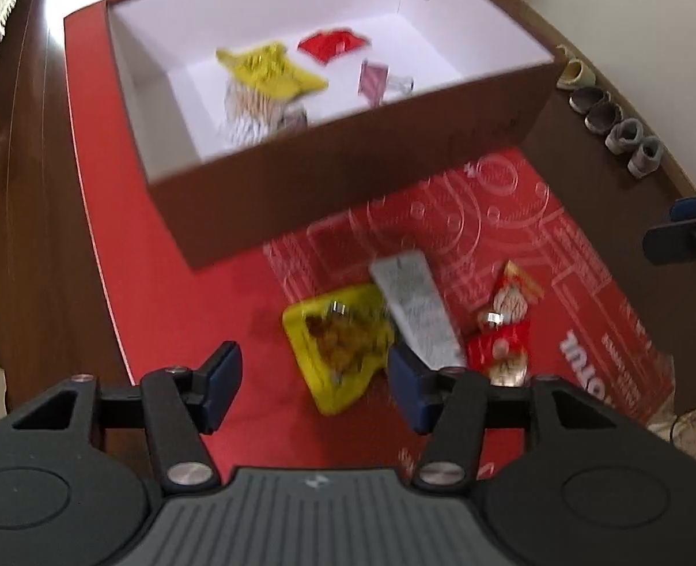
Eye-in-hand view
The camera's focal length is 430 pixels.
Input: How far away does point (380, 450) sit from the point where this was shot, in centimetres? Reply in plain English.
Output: I'd say 28.1 centimetres.
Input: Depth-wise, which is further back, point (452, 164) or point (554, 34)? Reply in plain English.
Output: Probably point (554, 34).
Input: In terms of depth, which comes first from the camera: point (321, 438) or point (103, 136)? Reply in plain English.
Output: I'd say point (321, 438).
